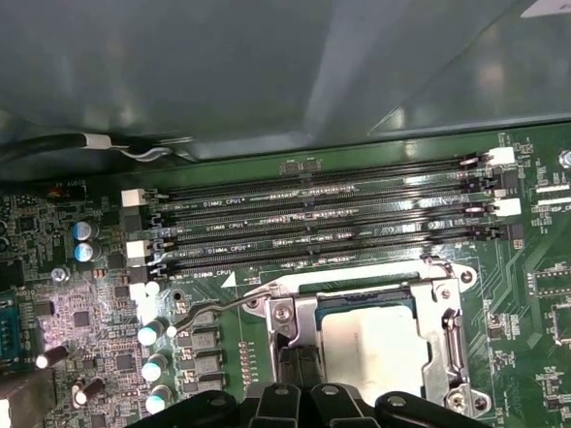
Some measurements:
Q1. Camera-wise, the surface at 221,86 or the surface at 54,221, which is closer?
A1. the surface at 221,86

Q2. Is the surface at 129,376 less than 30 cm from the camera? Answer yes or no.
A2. yes

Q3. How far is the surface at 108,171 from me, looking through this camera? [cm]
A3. 16.5 cm

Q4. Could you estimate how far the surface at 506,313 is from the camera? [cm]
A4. 17.2 cm

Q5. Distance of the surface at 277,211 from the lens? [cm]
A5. 16.8 cm

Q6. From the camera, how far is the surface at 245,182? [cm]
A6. 16.8 cm

